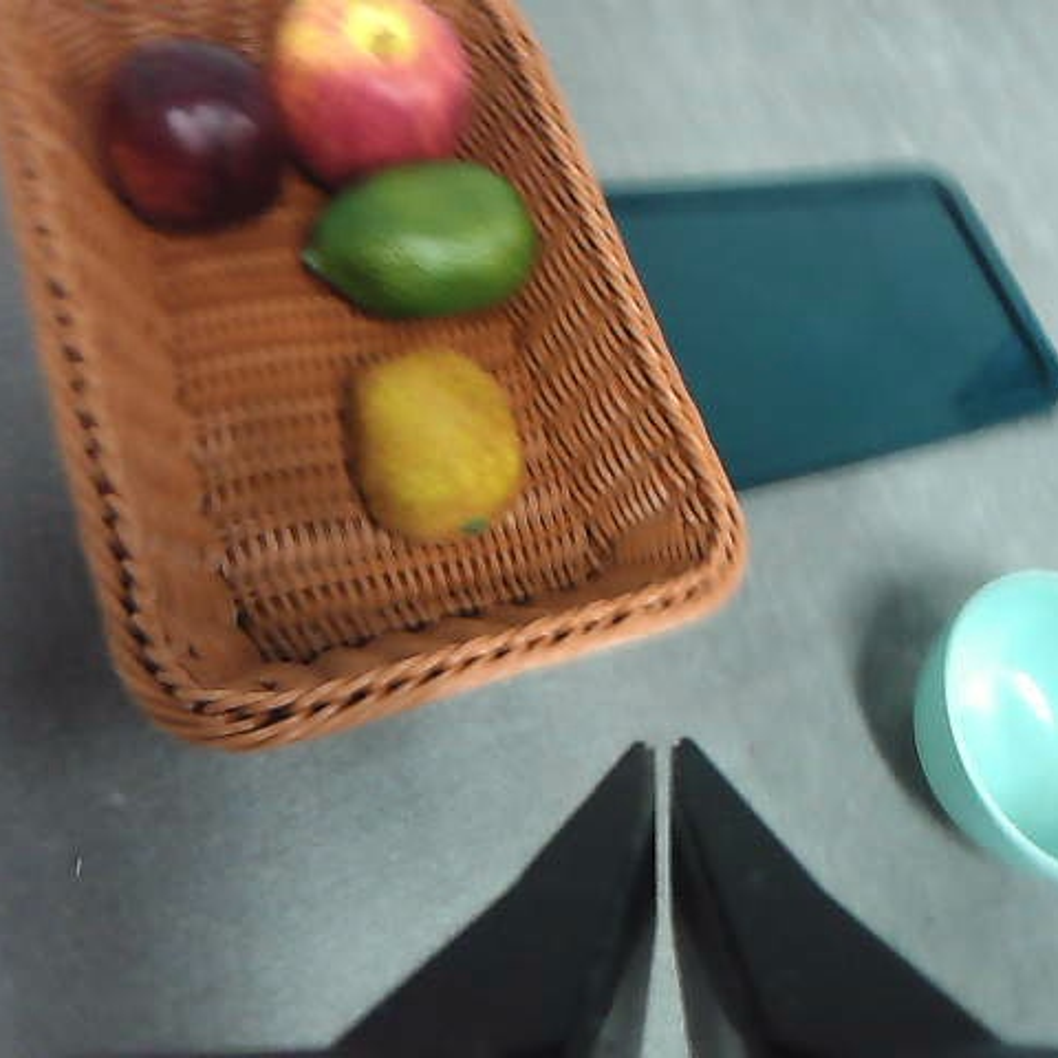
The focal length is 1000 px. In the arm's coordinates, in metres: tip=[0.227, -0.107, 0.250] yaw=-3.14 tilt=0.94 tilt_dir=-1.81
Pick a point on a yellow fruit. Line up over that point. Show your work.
Yellow fruit: at (433, 441)
Where the gripper would land: (442, 990)
Gap right in the image ≈ -0.029 m
Gap up in the image ≈ 0.157 m
Image right, in the arm's axes = (cos(yaw), sin(yaw)) = (cos(-3.14), sin(-3.14)) = (-1.000, -0.002)
Image up, in the arm's axes = (-sin(yaw), cos(yaw)) = (0.002, -1.000)
Move = gap right * image right + gap up * image up = -0.029 * (-1.000, -0.002) + 0.157 * (0.002, -1.000) = (0.029, -0.157) m
Goal = tip + move = (0.227, -0.107) + (0.029, -0.157) = (0.256, -0.264) m
Length of the move = sqrt(0.029^2 + (-0.157)^2) = 0.160 m
Already lined up (within 0.02 m)? 0.160 >= 0.02, so no
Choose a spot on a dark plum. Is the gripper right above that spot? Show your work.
Dark plum: at (190, 135)
Where the gripper would land: (442, 990)
Gap right in the image ≈ -0.120 m
Gap up in the image ≈ 0.248 m
Image right, in the arm's axes = (cos(yaw), sin(yaw)) = (cos(-3.14), sin(-3.14)) = (-1.000, -0.002)
Image up, in the arm's axes = (-sin(yaw), cos(yaw)) = (0.002, -1.000)
Move = gap right * image right + gap up * image up = -0.120 * (-1.000, -0.002) + 0.248 * (0.002, -1.000) = (0.120, -0.248) m
Goal = tip + move = (0.227, -0.107) + (0.120, -0.248) = (0.347, -0.355) m
Length of the move = sqrt(0.120^2 + (-0.248)^2) = 0.276 m
Lined up (within 0.02 m)? 0.276 >= 0.02, so no
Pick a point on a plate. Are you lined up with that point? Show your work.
Plate: at (825, 320)
Where the gripper would land: (442, 990)
Gap right in the image ≈ 0.149 m
Gap up in the image ≈ 0.301 m
Image right, in the arm's axes = (cos(yaw), sin(yaw)) = (cos(-3.14), sin(-3.14)) = (-1.000, -0.002)
Image up, in the arm's axes = (-sin(yaw), cos(yaw)) = (0.002, -1.000)
Move = gap right * image right + gap up * image up = 0.149 * (-1.000, -0.002) + 0.301 * (0.002, -1.000) = (-0.148, -0.301) m
Goal = tip + move = (0.227, -0.107) + (-0.148, -0.301) = (0.079, -0.408) m
Length of the move = sqrt((-0.148)^2 + (-0.301)^2) = 0.335 m
Lined up (within 0.02 m)? 0.335 >= 0.02, so no
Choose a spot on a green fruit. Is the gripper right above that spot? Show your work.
Green fruit: at (422, 239)
Where the gripper would land: (442, 990)
Gap right in the image ≈ -0.042 m
Gap up in the image ≈ 0.235 m
Image right, in the arm's axes = (cos(yaw), sin(yaw)) = (cos(-3.14), sin(-3.14)) = (-1.000, -0.002)
Image up, in the arm's axes = (-sin(yaw), cos(yaw)) = (0.002, -1.000)
Move = gap right * image right + gap up * image up = -0.042 * (-1.000, -0.002) + 0.235 * (0.002, -1.000) = (0.042, -0.235) m
Goal = tip + move = (0.227, -0.107) + (0.042, -0.235) = (0.269, -0.342) m
Length of the move = sqrt(0.042^2 + (-0.235)^2) = 0.239 m
Lined up (within 0.02 m)? 0.239 >= 0.02, so no
